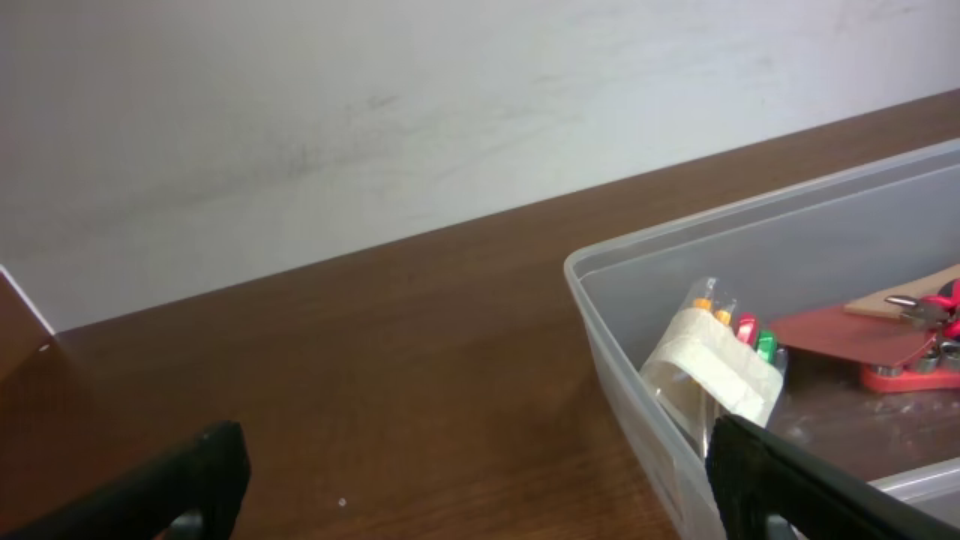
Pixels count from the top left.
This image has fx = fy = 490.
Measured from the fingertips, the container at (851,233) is 334 mm away.
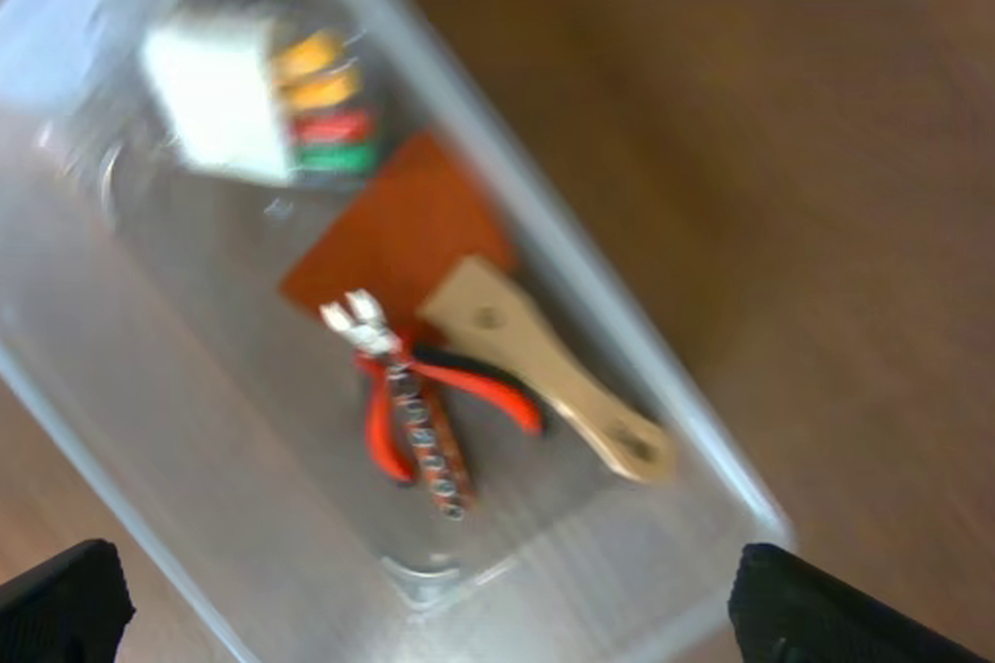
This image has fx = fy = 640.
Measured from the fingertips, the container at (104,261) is 294 mm away.
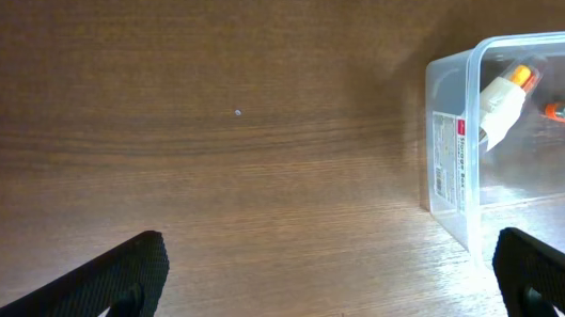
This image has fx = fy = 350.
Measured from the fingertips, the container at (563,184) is 400 mm away.
